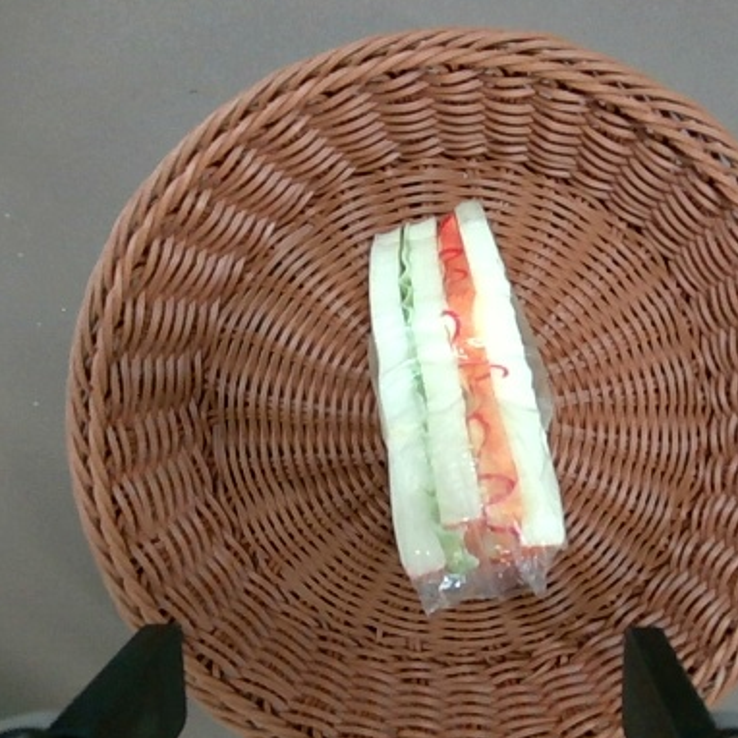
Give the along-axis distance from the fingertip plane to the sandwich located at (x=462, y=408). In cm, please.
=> Approximately 7.2 cm.
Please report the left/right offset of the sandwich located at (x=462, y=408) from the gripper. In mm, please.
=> 12 mm to the right.
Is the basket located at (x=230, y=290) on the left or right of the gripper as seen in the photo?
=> Left.
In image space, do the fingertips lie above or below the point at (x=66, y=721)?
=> Above.
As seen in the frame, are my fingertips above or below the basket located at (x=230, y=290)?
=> Below.
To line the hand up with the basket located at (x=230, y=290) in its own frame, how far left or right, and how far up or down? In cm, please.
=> 8.5 cm to the left / 7.1 cm up.
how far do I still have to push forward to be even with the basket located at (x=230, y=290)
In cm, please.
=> Approximately 16.6 cm.
